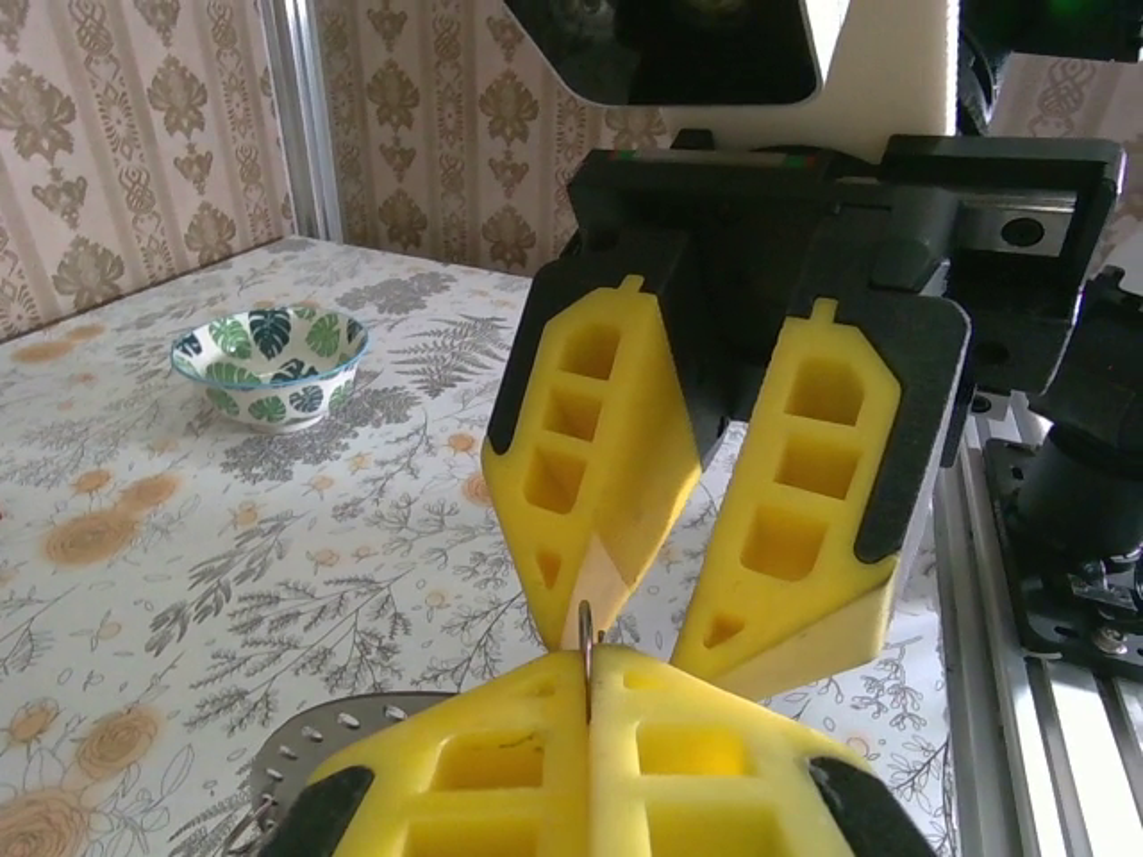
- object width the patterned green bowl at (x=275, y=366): 9.8 cm
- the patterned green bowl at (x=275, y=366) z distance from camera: 50.8 cm
